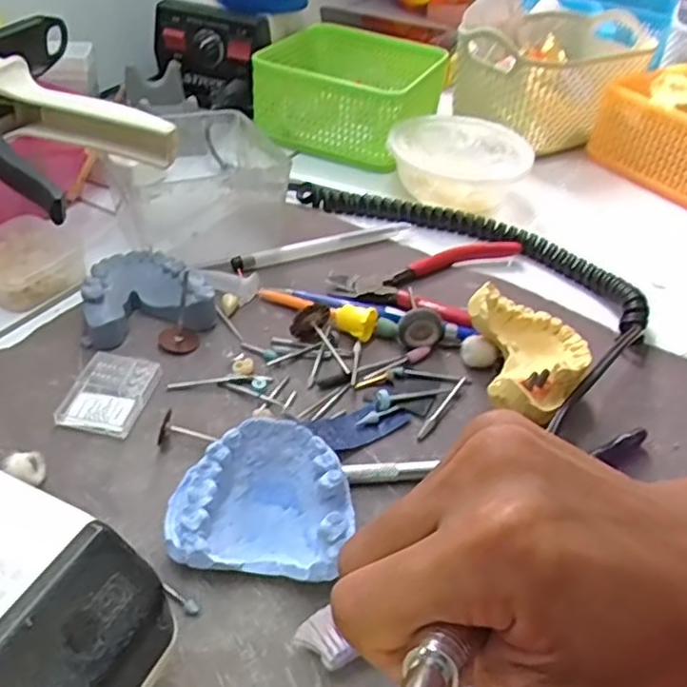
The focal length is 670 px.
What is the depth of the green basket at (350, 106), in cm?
56.8
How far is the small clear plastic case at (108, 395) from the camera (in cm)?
31.9
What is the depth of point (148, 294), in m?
0.352
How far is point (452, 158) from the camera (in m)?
0.482
